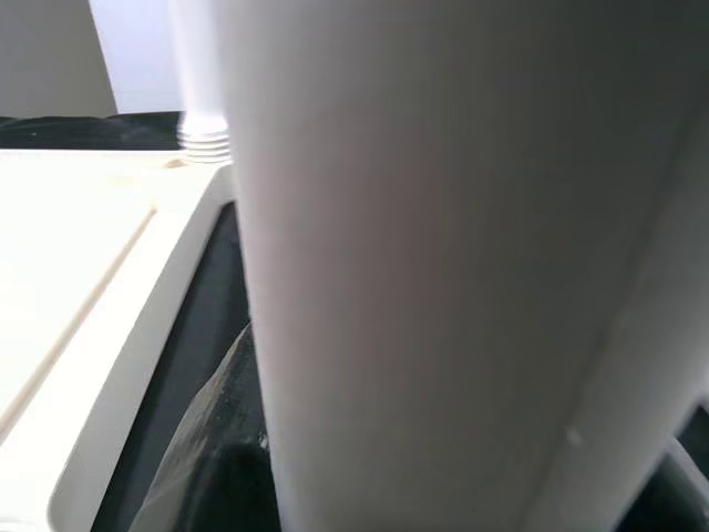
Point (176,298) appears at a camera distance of ten inches.
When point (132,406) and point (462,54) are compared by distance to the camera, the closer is point (462,54).
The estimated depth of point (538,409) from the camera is two inches.
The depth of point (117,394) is seven inches.
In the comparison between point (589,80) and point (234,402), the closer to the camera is point (589,80).
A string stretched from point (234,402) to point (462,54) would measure two inches.
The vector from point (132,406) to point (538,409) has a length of seven inches.
